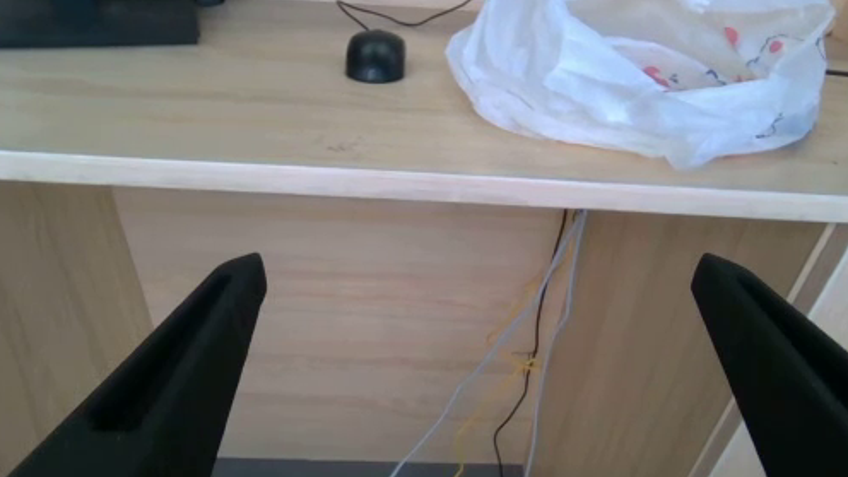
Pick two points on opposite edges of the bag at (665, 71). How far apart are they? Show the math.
True span ≈ 27.9 cm
Edges: (453, 71), (824, 71)
Span in pixels = 824 − 453 = 371 px
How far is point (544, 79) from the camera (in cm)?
31.5
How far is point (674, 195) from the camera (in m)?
0.359
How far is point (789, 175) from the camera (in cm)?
37.6
